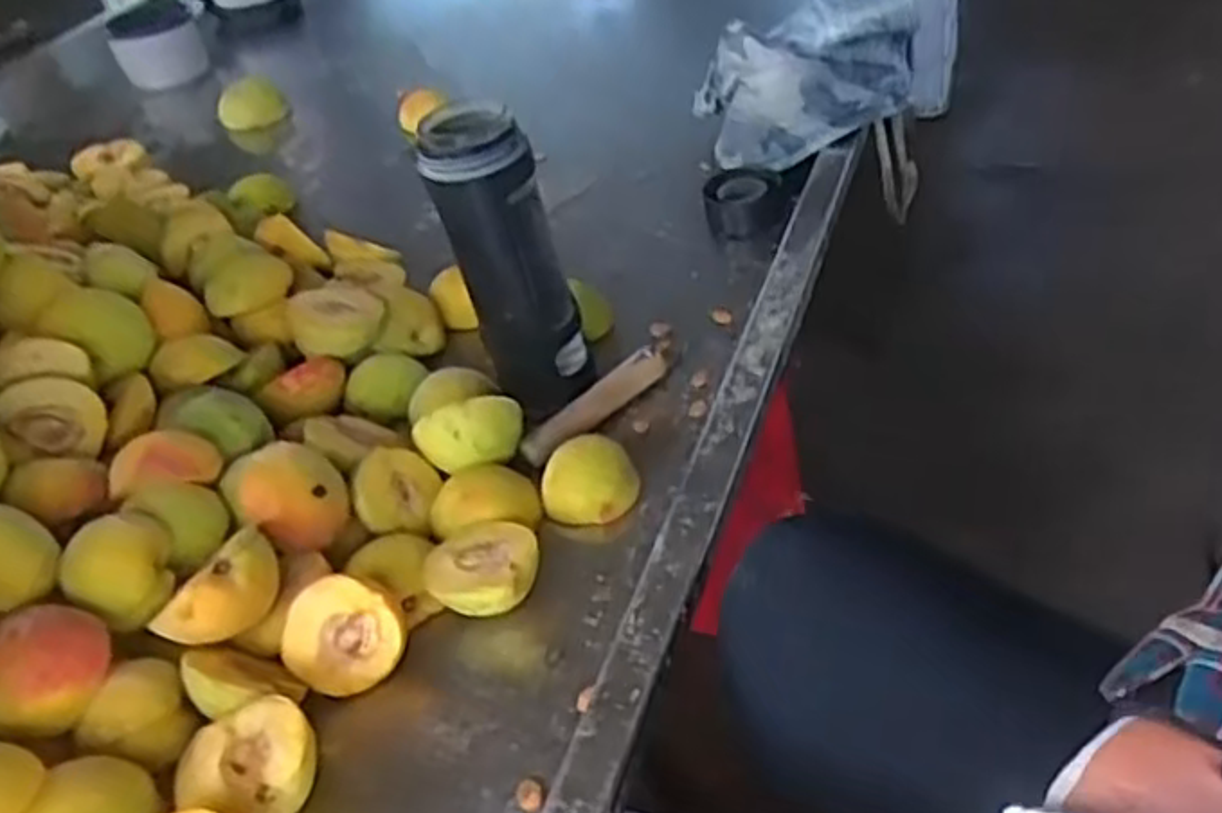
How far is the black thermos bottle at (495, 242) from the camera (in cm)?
66.6
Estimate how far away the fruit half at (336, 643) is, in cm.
56.6
